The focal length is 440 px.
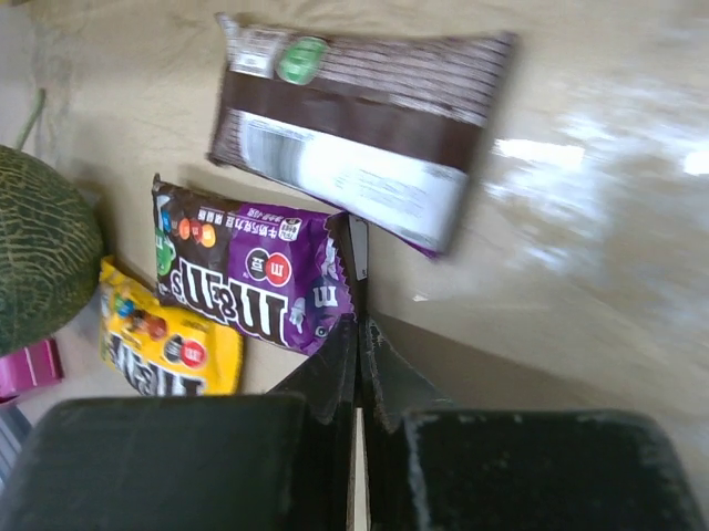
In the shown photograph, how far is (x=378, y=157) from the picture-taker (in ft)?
0.405

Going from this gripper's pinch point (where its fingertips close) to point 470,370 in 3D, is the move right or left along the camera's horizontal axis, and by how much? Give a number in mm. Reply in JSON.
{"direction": "right", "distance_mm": 33}

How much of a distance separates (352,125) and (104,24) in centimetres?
21.5

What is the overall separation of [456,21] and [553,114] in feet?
0.132

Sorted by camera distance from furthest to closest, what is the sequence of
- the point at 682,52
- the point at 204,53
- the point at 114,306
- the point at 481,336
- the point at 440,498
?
the point at 114,306, the point at 204,53, the point at 481,336, the point at 682,52, the point at 440,498

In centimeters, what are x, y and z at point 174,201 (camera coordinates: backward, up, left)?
(-18.1, 2.9, 7.9)

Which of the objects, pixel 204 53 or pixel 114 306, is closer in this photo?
pixel 204 53

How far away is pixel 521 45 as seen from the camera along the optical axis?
11.3 cm

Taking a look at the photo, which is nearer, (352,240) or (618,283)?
(618,283)

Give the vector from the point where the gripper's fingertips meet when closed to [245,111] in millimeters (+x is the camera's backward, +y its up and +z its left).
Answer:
(-2, 74, 40)

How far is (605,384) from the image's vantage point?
0.109 m

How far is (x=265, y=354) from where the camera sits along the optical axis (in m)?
0.187

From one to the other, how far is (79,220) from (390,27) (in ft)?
0.652

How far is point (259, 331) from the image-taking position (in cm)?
16.2

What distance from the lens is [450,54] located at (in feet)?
0.376

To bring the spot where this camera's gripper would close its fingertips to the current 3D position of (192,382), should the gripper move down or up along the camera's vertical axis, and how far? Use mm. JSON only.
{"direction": "down", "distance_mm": 31}

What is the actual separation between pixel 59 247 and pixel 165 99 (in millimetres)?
94

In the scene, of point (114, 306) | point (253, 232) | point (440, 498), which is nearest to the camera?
point (440, 498)

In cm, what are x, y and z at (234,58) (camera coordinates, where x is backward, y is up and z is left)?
(-15.3, 7.6, 4.6)

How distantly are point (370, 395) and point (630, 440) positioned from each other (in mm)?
56

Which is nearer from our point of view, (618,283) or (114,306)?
(618,283)

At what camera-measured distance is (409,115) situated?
0.383 ft

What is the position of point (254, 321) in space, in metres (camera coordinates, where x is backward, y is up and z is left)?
(-0.162, -0.018, 0.041)

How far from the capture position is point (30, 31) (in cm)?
31.7

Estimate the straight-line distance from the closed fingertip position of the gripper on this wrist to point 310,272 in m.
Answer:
0.024

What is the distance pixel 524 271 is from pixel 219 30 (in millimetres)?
164

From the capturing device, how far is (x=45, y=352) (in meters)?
0.333
